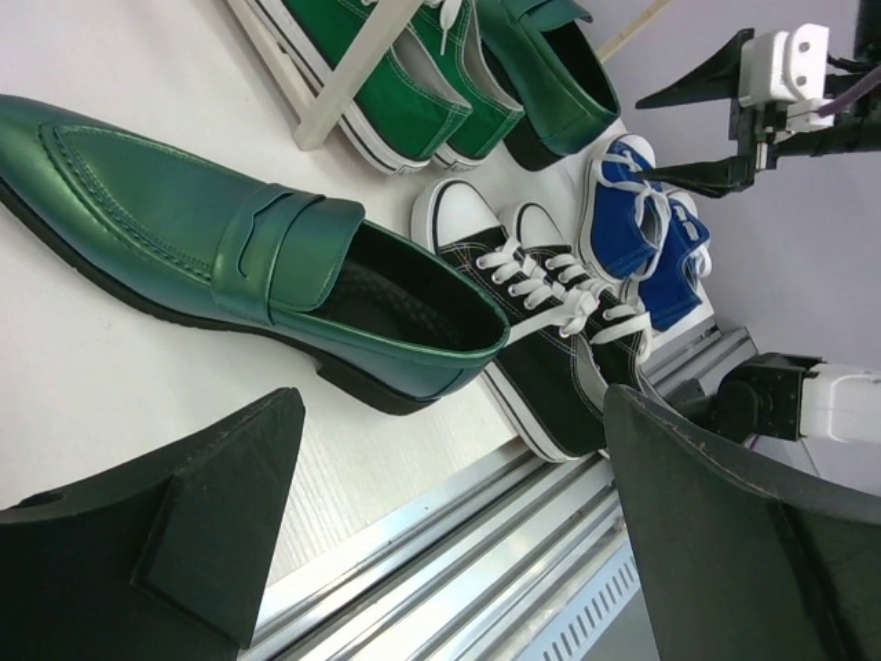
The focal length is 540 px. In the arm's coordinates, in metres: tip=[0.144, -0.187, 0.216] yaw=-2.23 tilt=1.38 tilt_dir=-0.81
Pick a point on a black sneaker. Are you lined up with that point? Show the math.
Black sneaker: at (548, 384)
Where the gripper would land if it went straight down: (235, 495)
Error right in the picture ≈ 0.208 m
Error up in the picture ≈ 0.096 m
Picture right, in the arm's axes = (cos(yaw), sin(yaw)) = (cos(-2.23), sin(-2.23)) = (-0.612, -0.790)
Picture up, in the arm's axes = (-sin(yaw), cos(yaw)) = (0.790, -0.612)
Move = error right × picture right + error up × picture up = 0.208 × (-0.612, -0.790) + 0.096 × (0.790, -0.612) = (-0.051, -0.223) m
New position = tip + move = (0.144, -0.187) + (-0.051, -0.223) = (0.093, -0.410) m
Length of the move = √((-0.051)² + (-0.223)²) = 0.229 m
Lined up (within 0.02 m)? 0.229 ≥ 0.02, so no
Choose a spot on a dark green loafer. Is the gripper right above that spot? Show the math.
Dark green loafer: at (207, 247)
Where the gripper would land if it went straight down: (235, 495)
Error right in the picture ≈ -0.052 m
Error up in the picture ≈ 0.109 m
Picture right, in the arm's axes = (cos(yaw), sin(yaw)) = (cos(-2.23), sin(-2.23)) = (-0.612, -0.790)
Picture up, in the arm's axes = (-sin(yaw), cos(yaw)) = (0.790, -0.612)
Move = error right × picture right + error up × picture up = -0.052 × (-0.612, -0.790) + 0.109 × (0.790, -0.612) = (0.118, -0.026) m
New position = tip + move = (0.144, -0.187) + (0.118, -0.026) = (0.262, -0.213) m
Length of the move = √(0.118² + (-0.026)²) = 0.121 m
Lined up (within 0.02 m)? 0.121 ≥ 0.02, so no
